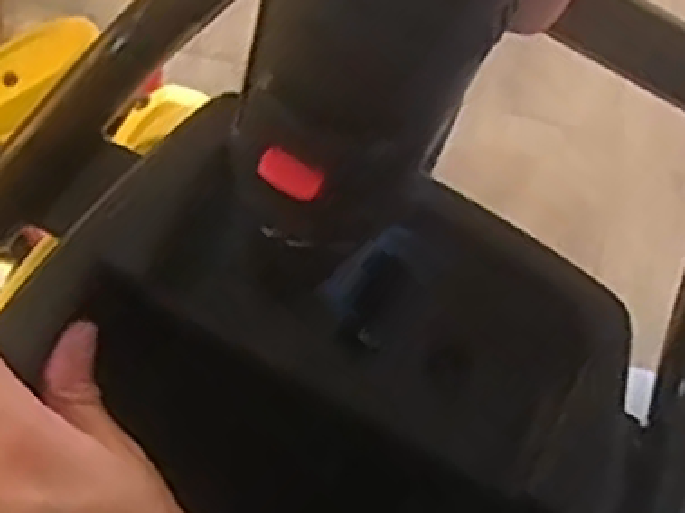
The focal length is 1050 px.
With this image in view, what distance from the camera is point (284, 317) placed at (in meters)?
0.377

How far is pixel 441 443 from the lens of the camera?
0.383 meters

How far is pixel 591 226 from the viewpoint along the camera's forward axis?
1.114 meters

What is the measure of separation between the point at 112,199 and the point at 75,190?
0.446ft

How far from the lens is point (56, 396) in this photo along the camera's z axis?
1.133ft

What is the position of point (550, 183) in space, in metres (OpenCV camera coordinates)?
(0.213, -0.075, 1.109)

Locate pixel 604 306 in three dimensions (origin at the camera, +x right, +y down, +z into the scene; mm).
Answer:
(93, 18, 385)

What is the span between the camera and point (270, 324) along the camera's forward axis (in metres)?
0.375

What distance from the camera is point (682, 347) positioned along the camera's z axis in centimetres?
40.0

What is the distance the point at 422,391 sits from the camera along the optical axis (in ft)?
1.265

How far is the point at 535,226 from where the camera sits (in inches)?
44.08

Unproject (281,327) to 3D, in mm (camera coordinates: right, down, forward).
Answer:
(-22, 26, 376)

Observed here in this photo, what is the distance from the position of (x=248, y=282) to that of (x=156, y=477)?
2.99 inches

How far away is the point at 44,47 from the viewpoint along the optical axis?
1040 millimetres

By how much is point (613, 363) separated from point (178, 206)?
0.166 meters
